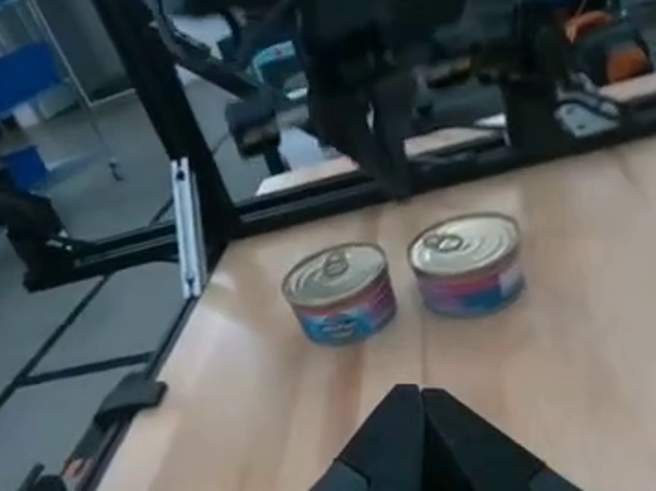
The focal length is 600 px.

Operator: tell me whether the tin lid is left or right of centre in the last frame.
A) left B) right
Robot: B
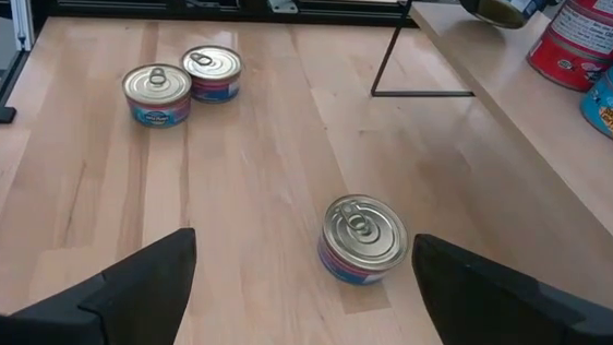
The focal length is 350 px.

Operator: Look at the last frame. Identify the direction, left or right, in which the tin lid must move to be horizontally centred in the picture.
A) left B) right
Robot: B
